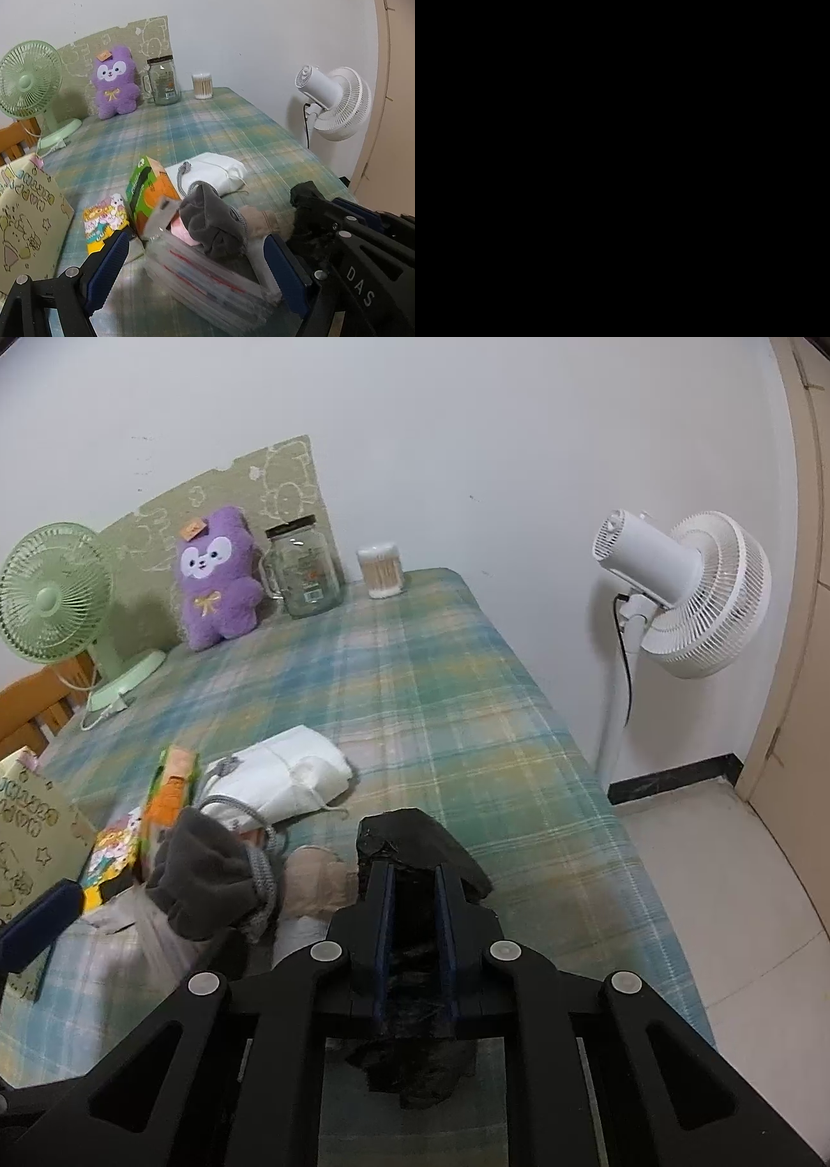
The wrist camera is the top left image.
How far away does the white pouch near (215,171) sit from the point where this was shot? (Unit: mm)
204 mm
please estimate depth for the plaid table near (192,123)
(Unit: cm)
38.8 cm
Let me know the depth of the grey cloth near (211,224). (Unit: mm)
121 mm
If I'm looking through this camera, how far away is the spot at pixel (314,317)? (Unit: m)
0.044 m
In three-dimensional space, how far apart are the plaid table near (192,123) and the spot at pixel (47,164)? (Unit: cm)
34.8 cm
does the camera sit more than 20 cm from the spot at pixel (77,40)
yes
